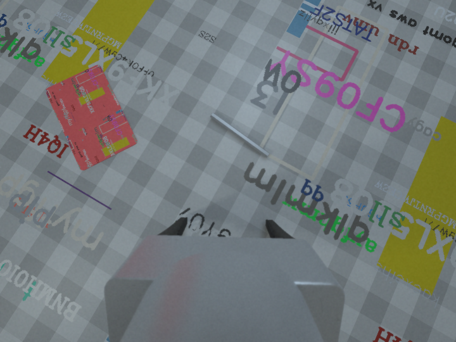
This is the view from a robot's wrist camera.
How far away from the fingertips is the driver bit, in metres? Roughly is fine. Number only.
0.07

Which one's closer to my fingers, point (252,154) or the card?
point (252,154)

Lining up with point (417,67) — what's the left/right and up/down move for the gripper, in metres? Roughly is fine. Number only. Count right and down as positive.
(+0.18, -0.13)

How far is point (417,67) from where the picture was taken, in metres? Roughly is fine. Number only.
0.19

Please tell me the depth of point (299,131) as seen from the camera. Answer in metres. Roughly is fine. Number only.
0.18

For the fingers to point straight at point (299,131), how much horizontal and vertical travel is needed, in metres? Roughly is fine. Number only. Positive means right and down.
(+0.06, -0.07)

